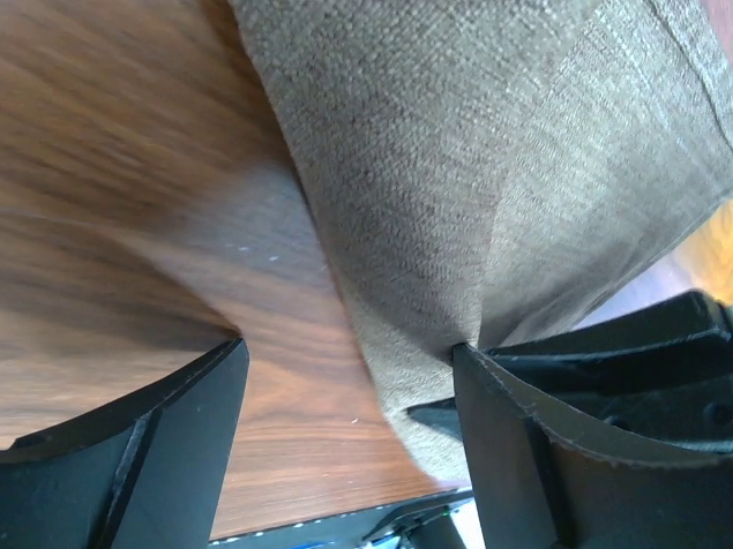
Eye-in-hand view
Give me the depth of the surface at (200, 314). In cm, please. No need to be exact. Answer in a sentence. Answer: By my estimate, the surface at (200, 314) is 13 cm from the camera.
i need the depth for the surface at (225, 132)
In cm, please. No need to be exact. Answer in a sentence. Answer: The surface at (225, 132) lies at roughly 9 cm from the camera.
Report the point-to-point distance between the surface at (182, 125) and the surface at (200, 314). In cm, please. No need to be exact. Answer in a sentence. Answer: The distance of the surface at (182, 125) from the surface at (200, 314) is about 6 cm.
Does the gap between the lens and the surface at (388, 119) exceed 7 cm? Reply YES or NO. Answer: YES.
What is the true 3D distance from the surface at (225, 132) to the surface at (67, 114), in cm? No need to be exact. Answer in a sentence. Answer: As the crow flies, the surface at (225, 132) to the surface at (67, 114) is 3 cm.
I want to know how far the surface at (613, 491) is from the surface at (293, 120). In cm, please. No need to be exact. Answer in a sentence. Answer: The distance separating the surface at (613, 491) and the surface at (293, 120) is roughly 8 cm.
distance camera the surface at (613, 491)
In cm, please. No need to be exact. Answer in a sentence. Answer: By my estimate, the surface at (613, 491) is 5 cm from the camera.
